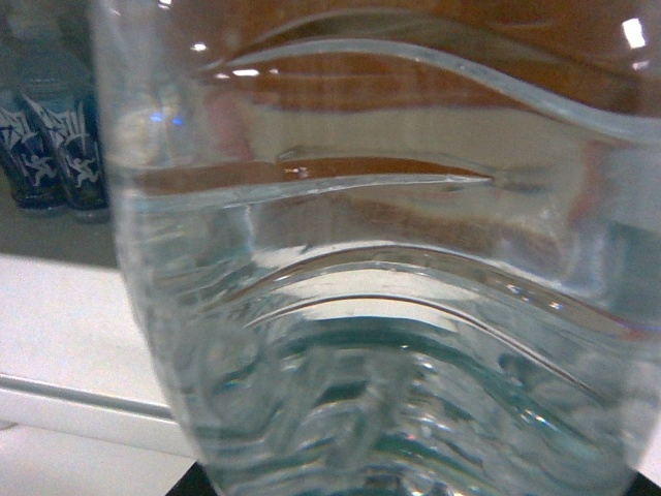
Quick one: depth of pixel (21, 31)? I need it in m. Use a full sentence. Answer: The depth of pixel (21, 31) is 0.396 meters.
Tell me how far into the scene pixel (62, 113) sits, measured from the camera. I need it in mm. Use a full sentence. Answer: The distance from the camera to pixel (62, 113) is 411 millimeters.
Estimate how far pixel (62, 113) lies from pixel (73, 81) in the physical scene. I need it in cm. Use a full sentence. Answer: The distance from pixel (73, 81) to pixel (62, 113) is 3.4 centimeters.
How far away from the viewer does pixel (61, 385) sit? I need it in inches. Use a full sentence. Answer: From where the picture was taken, pixel (61, 385) is about 11.6 inches away.
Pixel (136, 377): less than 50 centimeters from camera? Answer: Yes.
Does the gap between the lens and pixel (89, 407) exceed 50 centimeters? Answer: No.
